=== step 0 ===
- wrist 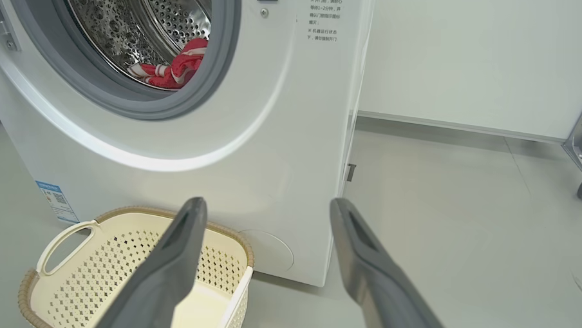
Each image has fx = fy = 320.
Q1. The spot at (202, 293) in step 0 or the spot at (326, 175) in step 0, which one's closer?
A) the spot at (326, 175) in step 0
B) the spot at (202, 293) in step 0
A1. A)

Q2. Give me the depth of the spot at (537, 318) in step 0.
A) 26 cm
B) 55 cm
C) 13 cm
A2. B)

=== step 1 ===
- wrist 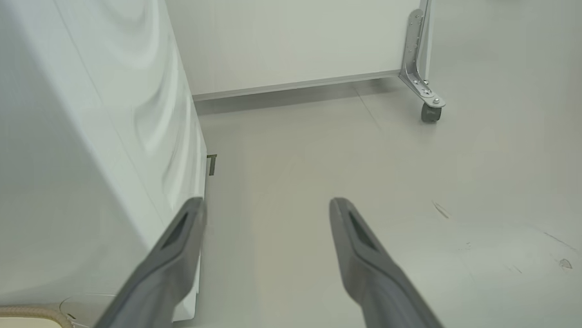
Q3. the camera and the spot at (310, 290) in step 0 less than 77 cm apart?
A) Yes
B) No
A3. A)

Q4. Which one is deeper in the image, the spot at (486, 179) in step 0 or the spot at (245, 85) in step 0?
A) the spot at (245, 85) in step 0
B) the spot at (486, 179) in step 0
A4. B)

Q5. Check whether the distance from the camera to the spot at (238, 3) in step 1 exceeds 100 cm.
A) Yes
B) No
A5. B)

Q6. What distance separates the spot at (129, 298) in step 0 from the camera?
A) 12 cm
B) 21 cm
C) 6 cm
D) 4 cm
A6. C)

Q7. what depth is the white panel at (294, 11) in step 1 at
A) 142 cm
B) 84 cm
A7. B)

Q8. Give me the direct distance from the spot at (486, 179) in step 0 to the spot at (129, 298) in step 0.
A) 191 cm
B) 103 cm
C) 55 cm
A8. B)

